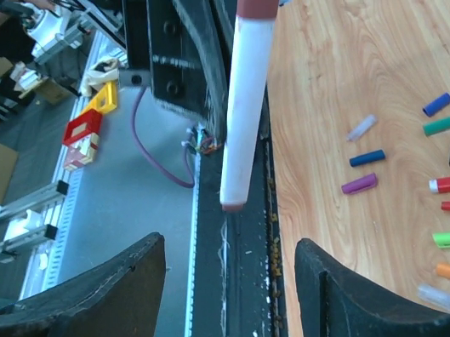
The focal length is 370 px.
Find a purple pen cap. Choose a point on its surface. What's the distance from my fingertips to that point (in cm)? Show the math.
Where the fingertips would meet: at (229, 243), depth ≈ 14.9 cm
Purple pen cap: at (366, 183), depth ≈ 42.7 cm
Forward = object depth - fingertip depth = 42.7 - 14.9 = 27.8 cm
Right of the fingertips ≈ 14.9 cm
Down from the fingertips ≈ -3.6 cm
Total distance = √(forward² + right² + down²) = √(27.8² + 14.9² + (-3.6)²) = 31.7 cm
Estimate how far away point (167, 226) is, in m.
0.594
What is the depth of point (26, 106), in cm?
377.6
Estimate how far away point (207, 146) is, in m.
0.621
